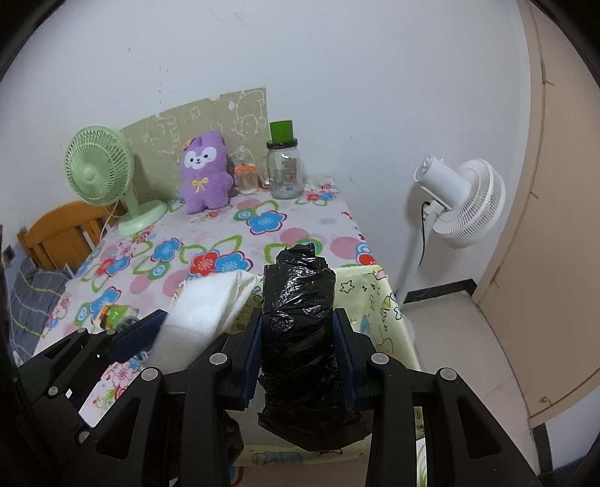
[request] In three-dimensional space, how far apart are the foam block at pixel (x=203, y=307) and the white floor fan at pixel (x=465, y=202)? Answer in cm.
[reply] The distance is about 65.0 cm.
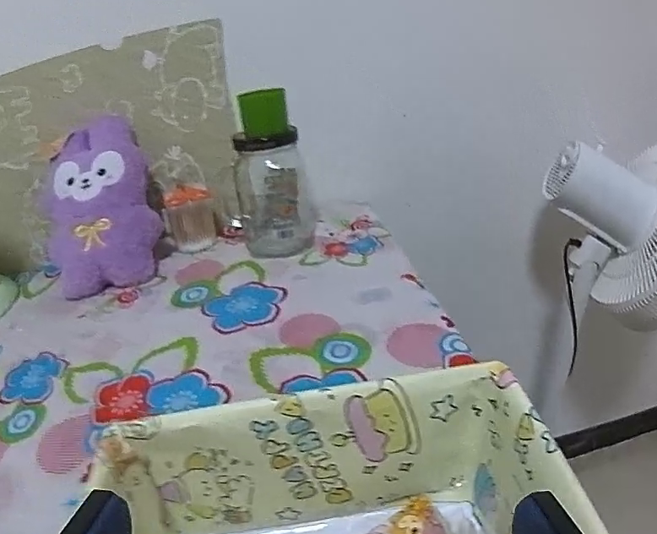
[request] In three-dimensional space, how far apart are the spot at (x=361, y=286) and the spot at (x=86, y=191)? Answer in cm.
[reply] The distance is about 32.9 cm.
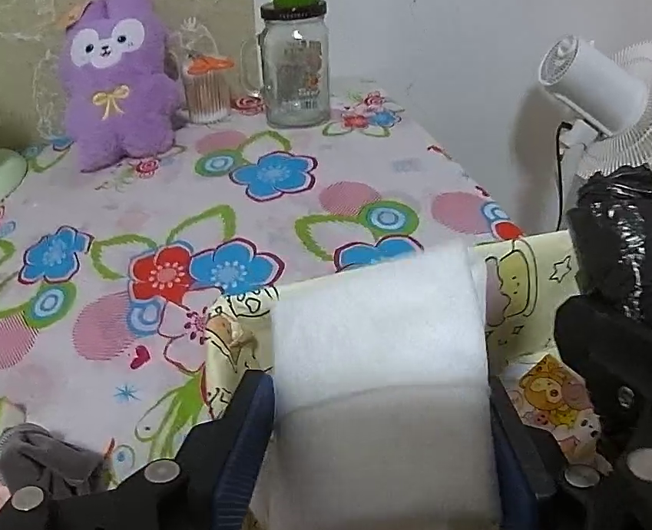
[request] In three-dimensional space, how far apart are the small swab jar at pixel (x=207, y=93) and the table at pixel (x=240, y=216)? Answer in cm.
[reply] The distance is about 22.1 cm.
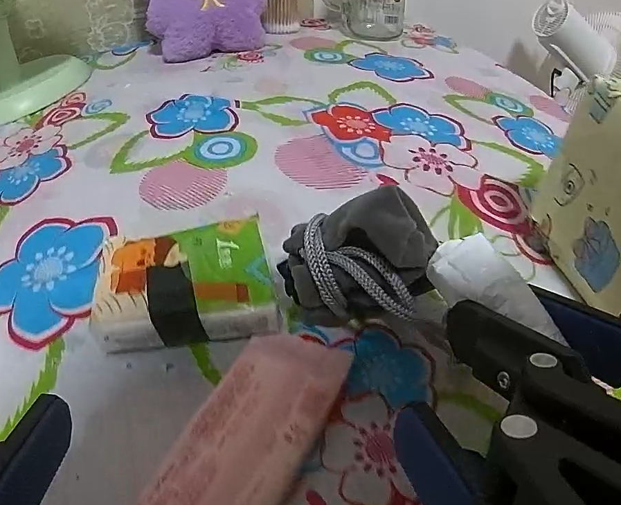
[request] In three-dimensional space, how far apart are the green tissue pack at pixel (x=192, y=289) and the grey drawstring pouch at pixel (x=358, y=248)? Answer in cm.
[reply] The distance is about 6.1 cm.
